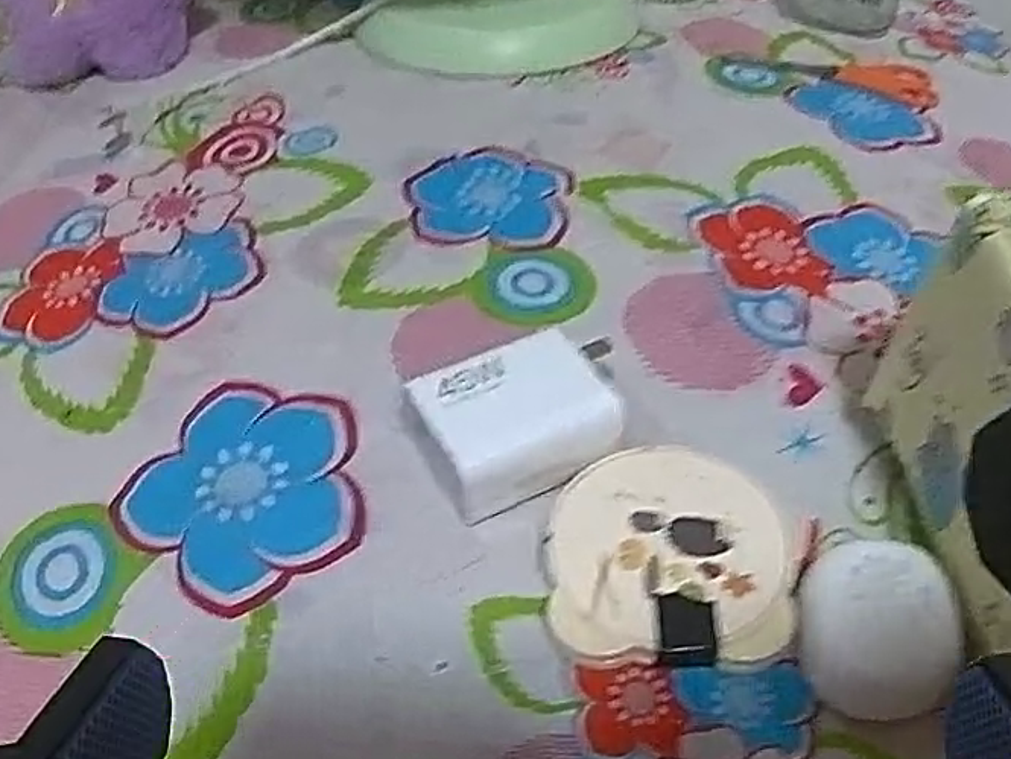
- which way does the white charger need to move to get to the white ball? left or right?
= right
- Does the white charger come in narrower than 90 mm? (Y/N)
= Y
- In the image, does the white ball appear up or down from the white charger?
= down
